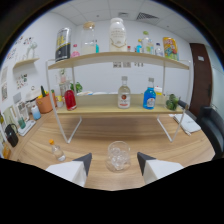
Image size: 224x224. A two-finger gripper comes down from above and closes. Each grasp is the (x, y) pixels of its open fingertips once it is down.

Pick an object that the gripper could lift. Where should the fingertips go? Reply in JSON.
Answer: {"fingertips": [[49, 149], [60, 145]]}

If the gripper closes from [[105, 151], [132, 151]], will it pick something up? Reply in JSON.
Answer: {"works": true}

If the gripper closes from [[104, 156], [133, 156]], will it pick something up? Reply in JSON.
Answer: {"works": true}

